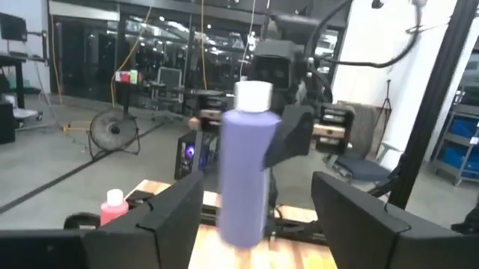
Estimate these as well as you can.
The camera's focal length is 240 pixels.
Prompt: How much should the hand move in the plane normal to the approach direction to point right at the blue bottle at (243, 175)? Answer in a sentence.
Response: It's 0.008 m left and 0.047 m down.

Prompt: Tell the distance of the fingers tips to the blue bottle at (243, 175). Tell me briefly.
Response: Around 0.099 m to the blue bottle at (243, 175).

